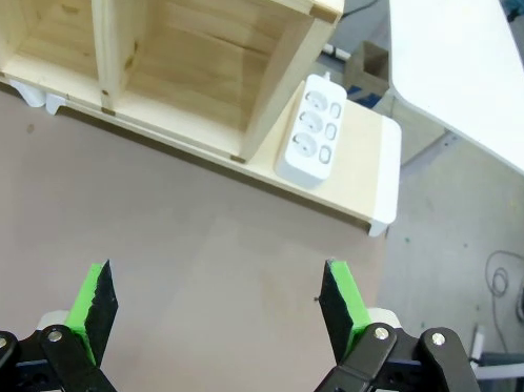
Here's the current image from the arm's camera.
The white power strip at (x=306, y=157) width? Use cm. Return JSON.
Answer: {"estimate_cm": 7.6}
